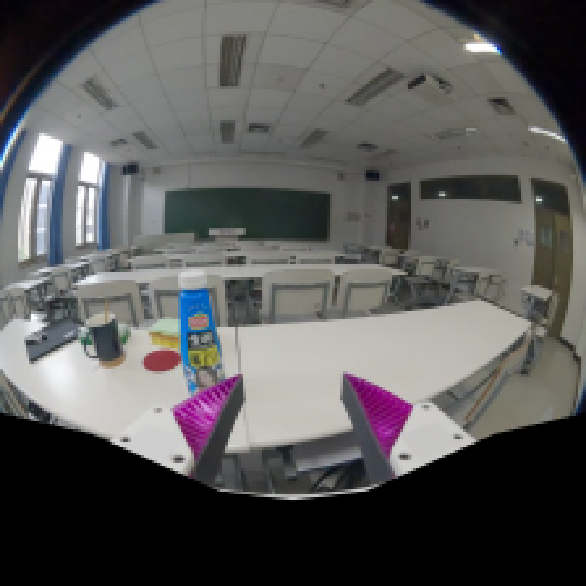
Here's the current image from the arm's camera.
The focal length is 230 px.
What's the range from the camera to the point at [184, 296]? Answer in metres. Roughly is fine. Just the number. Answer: 0.27
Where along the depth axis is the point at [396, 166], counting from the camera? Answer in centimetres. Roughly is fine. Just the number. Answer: 525
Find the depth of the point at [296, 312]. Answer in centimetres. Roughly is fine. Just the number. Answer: 140
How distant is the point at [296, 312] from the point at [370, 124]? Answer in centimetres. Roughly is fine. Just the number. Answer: 367
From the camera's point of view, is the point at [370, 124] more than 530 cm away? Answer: No
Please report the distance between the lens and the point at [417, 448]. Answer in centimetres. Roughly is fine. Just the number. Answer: 6
